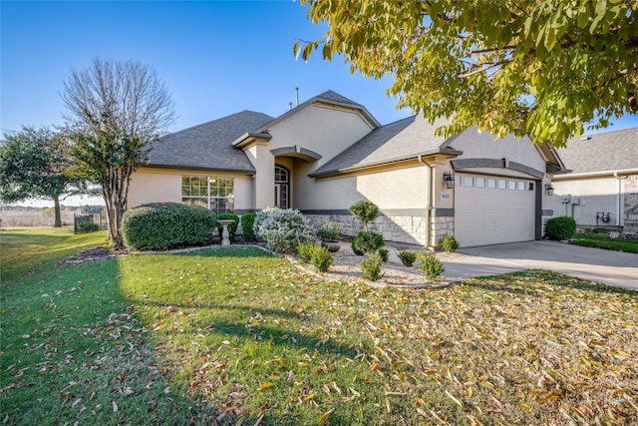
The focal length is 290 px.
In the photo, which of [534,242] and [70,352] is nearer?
[70,352]

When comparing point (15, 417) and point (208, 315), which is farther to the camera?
point (208, 315)

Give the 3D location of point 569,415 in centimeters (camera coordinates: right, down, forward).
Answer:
(203, 164, 235)

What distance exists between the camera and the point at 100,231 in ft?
57.7

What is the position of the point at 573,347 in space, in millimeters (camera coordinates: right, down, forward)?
(2930, 1548, 3342)

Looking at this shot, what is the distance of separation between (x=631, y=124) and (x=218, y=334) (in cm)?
2417

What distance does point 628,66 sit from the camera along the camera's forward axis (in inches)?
127

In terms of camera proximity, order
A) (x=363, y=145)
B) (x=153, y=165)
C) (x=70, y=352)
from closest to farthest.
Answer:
(x=70, y=352) → (x=153, y=165) → (x=363, y=145)

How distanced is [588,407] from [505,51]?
5202mm

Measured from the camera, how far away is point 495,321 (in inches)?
157

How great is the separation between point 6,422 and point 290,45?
4.42 meters

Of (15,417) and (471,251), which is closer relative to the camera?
(15,417)

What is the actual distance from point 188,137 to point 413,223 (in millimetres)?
11391

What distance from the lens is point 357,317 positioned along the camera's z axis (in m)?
4.09

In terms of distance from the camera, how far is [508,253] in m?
9.58

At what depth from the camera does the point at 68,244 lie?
12695 mm

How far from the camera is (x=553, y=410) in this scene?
2408mm

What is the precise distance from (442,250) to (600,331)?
19.3 feet

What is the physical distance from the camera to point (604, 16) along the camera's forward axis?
7.61ft

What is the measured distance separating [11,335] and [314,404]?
4515mm

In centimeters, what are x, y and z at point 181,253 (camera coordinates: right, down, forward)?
(-422, 126, 895)

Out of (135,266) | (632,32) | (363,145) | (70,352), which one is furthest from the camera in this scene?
(363,145)

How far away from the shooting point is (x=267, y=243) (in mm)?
9438
